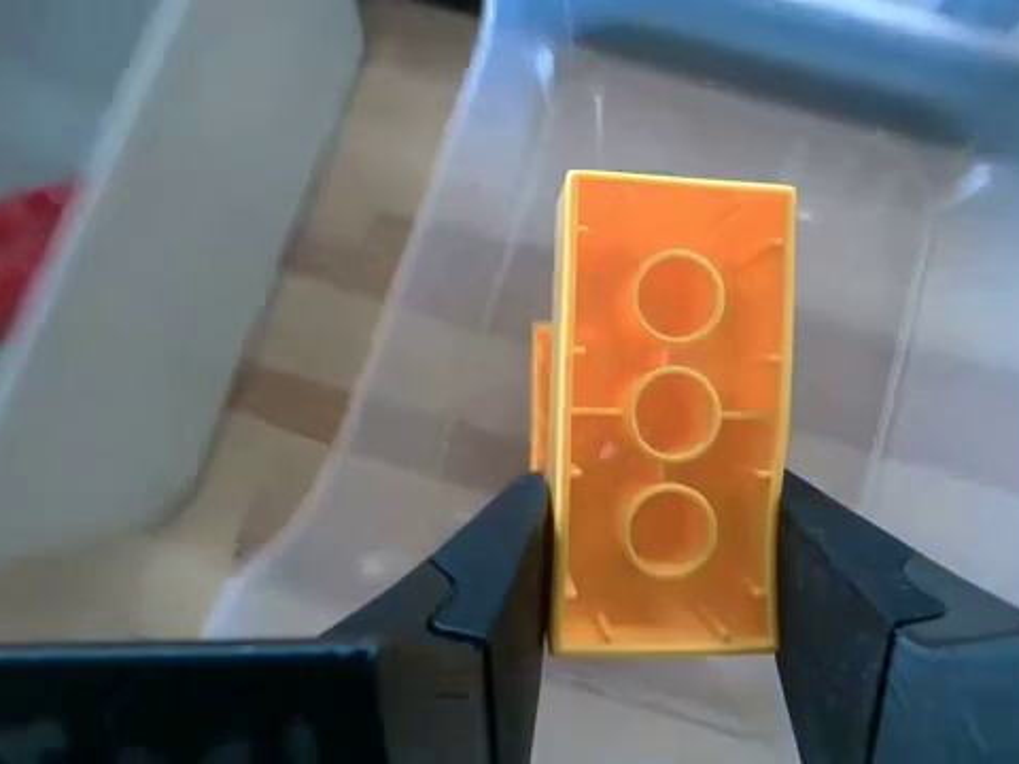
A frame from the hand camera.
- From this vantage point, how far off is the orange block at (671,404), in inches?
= 3.6
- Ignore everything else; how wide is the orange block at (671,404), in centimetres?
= 3.1
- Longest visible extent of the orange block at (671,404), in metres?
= 0.064
